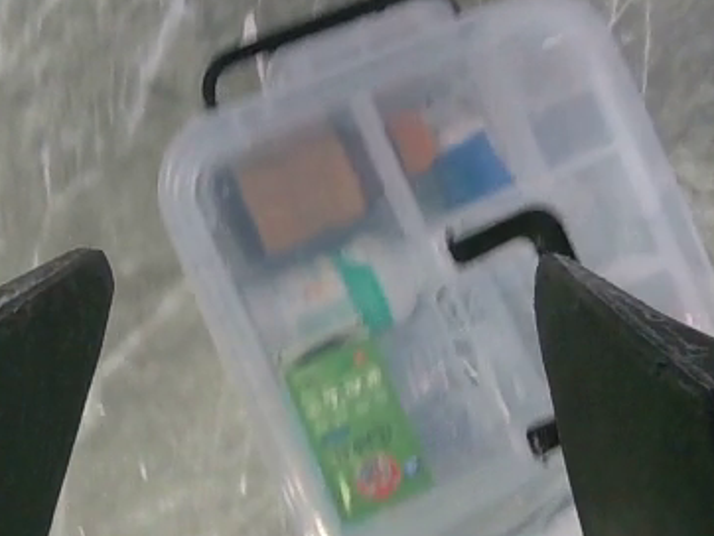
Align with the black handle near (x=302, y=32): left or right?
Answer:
left
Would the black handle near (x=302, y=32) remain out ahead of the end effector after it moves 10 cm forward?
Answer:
Yes.
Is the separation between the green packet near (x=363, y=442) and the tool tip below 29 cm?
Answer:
Yes.
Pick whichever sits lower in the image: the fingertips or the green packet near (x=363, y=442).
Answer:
The green packet near (x=363, y=442).
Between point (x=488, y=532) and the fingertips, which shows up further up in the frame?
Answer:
The fingertips.
